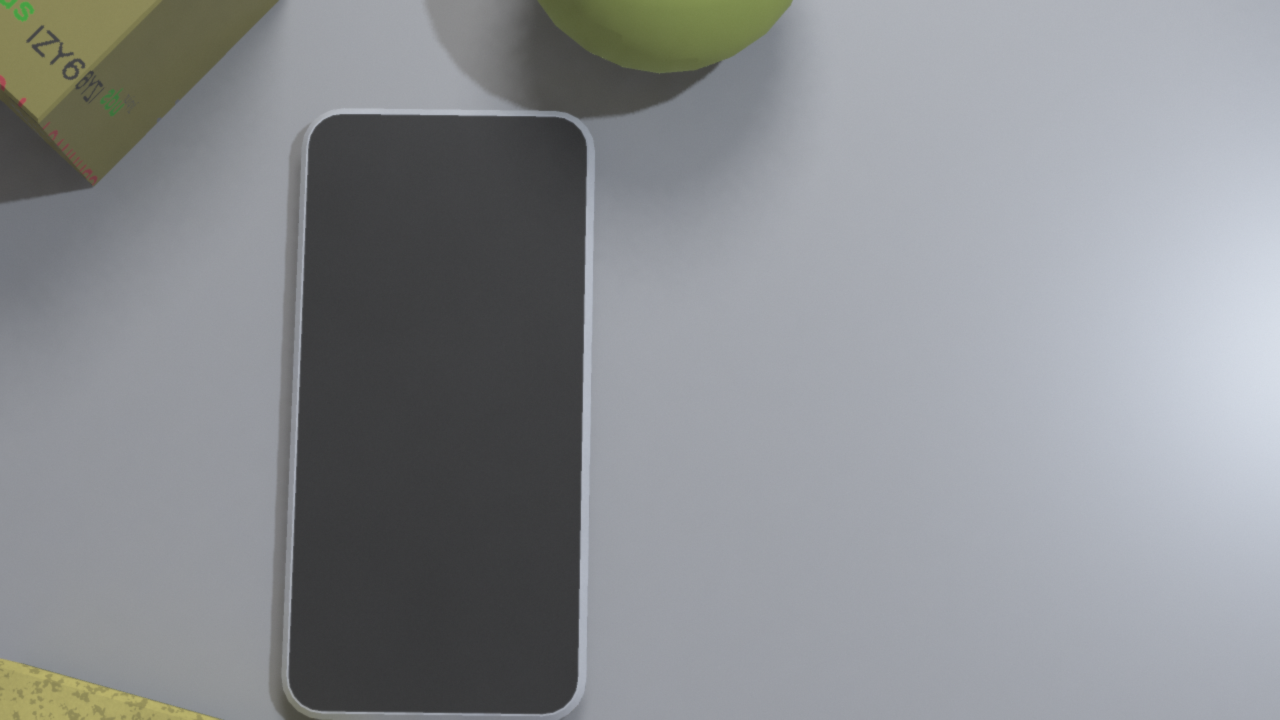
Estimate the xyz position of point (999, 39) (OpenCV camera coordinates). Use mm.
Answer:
(97, -86, 662)

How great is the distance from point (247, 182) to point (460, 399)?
0.275 ft

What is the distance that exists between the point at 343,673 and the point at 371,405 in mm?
69

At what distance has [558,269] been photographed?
64.2 cm

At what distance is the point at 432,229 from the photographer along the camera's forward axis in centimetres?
64.4

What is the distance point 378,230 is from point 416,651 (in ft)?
0.362

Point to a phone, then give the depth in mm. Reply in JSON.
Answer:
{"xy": [441, 417], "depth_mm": 635}

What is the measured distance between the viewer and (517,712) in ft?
2.039

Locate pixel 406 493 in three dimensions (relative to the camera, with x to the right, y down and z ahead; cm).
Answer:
(-6.0, 3.4, 63.1)

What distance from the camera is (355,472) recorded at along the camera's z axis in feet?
2.074

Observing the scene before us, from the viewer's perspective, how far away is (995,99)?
0.659m

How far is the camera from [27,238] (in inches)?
25.65

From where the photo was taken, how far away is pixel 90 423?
0.643 m

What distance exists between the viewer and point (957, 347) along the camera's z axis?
0.647 m

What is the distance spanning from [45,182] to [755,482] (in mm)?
205
